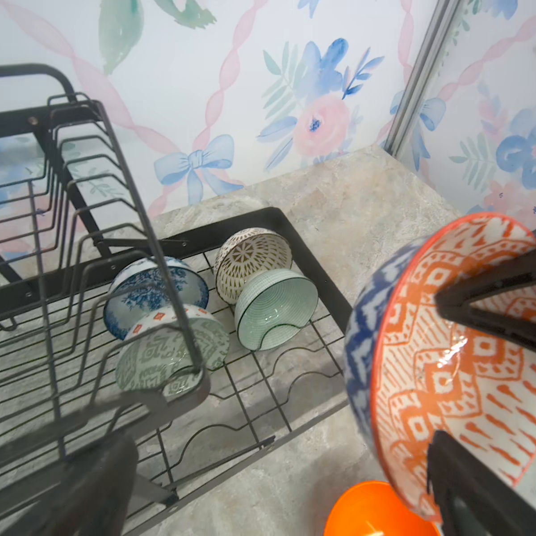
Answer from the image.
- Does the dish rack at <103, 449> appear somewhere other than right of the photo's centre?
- yes
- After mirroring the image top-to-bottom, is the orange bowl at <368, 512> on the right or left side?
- right
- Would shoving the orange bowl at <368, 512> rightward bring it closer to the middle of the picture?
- no
